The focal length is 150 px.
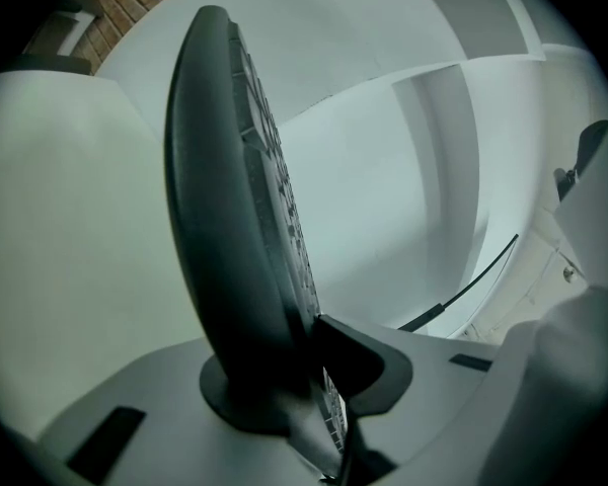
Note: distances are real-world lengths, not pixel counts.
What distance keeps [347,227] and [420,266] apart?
56.8cm

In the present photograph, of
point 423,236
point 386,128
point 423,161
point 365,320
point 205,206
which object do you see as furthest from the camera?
point 365,320

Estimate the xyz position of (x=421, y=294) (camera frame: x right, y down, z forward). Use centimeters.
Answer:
(83.7, 36.2, 91.4)

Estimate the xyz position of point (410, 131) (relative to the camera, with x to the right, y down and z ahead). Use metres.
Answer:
(0.354, -0.369, 0.380)

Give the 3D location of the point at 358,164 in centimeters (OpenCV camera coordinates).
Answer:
(16.6, -24.0, 42.6)

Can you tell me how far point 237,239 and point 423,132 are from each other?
66.6 centimetres

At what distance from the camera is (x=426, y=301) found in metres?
0.999

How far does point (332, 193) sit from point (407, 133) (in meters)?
0.334

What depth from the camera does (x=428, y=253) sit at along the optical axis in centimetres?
69.7

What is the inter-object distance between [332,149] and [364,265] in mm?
490

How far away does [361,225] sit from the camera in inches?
21.41

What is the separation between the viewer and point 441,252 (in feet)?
2.344

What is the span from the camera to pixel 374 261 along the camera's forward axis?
654mm

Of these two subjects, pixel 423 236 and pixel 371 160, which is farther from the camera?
pixel 423 236

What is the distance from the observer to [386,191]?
0.487 meters

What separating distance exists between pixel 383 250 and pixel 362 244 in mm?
123

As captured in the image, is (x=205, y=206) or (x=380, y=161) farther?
(x=380, y=161)

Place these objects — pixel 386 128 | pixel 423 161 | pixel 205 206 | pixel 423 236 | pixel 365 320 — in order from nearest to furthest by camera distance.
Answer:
pixel 205 206 → pixel 386 128 → pixel 423 161 → pixel 423 236 → pixel 365 320

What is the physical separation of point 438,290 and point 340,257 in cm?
101.0

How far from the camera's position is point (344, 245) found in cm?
58.0

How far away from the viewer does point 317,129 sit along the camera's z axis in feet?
1.174

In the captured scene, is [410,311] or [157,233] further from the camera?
[410,311]

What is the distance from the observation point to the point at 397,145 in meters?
0.404
